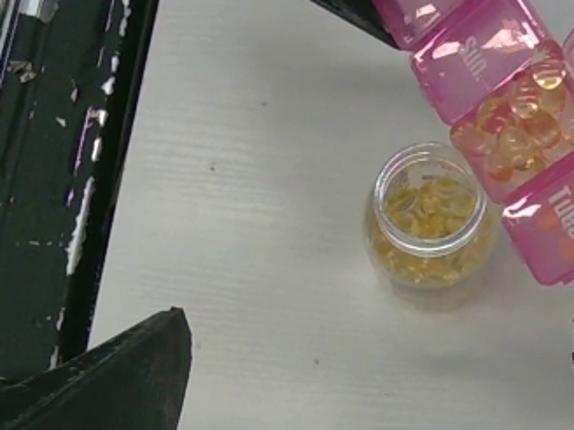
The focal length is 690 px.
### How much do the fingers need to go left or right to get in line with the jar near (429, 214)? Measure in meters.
0.016 meters right

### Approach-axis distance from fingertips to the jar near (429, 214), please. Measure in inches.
2.8 inches

